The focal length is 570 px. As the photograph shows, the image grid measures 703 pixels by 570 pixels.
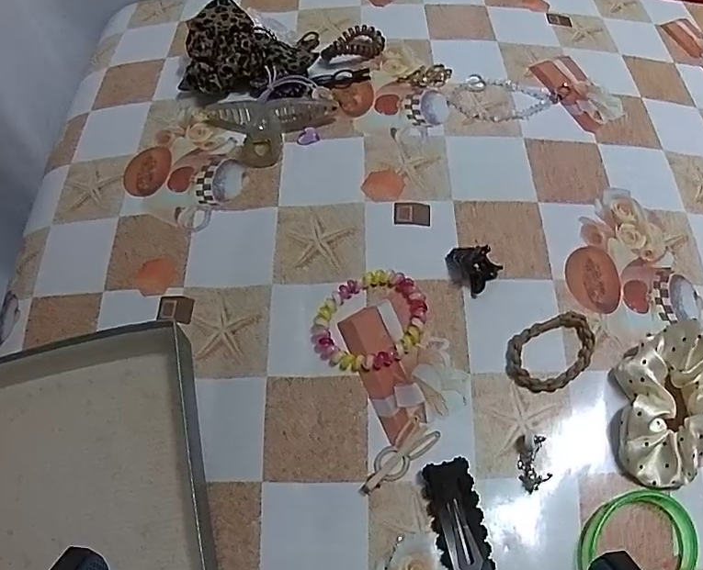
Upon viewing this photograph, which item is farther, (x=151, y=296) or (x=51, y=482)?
(x=151, y=296)

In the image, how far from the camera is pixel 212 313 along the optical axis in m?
0.374

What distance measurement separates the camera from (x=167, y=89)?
488mm

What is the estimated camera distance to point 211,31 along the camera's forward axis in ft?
1.510

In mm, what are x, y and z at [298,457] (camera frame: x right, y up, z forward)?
(-32, -102, 324)

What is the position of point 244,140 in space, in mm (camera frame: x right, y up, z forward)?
(-85, 120, 448)

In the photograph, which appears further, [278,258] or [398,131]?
[398,131]

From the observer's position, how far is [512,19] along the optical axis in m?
0.520

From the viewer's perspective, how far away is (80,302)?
0.383 m

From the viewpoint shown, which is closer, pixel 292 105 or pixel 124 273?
pixel 124 273

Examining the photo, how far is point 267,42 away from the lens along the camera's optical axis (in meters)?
0.478

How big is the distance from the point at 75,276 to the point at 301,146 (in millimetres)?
201

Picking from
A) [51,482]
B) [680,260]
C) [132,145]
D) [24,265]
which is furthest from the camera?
[132,145]

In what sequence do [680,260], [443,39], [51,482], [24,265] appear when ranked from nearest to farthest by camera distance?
[51,482] → [680,260] → [24,265] → [443,39]

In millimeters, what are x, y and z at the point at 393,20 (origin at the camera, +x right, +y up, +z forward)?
(42, 266, 522)

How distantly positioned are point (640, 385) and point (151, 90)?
0.472 metres

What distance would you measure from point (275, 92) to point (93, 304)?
23.0cm

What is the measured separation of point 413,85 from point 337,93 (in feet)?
0.211

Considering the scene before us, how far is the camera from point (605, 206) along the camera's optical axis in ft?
1.317

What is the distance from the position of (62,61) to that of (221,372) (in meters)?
0.445

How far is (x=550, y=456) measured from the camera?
1.034ft

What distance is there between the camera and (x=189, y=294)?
381 millimetres

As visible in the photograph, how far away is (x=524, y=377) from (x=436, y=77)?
276 millimetres
